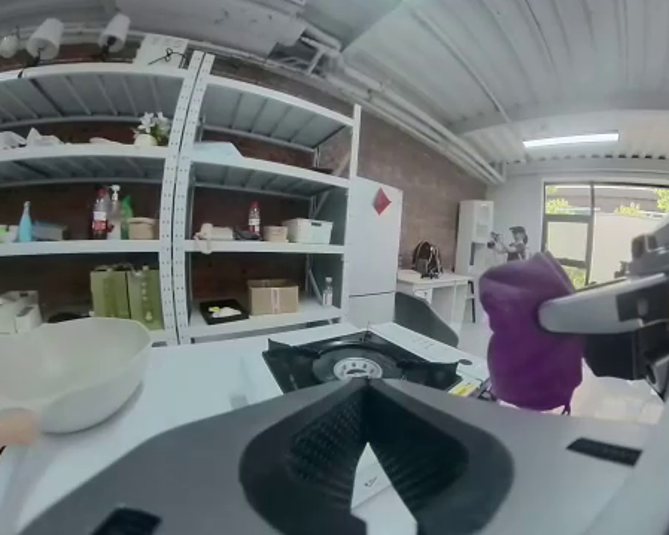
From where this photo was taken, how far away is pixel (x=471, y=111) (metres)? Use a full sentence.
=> In this image, the depth of pixel (x=471, y=111) is roughly 2.286 m.
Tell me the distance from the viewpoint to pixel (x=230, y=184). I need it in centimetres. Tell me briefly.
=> The camera sees pixel (x=230, y=184) at a depth of 153.0 cm.
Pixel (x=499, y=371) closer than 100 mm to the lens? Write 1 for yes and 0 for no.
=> 0
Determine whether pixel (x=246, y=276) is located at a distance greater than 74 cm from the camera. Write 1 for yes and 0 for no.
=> 1
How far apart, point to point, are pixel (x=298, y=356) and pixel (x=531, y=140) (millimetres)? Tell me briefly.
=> The Euclidean distance from pixel (x=298, y=356) to pixel (x=531, y=140) measures 3501 mm.
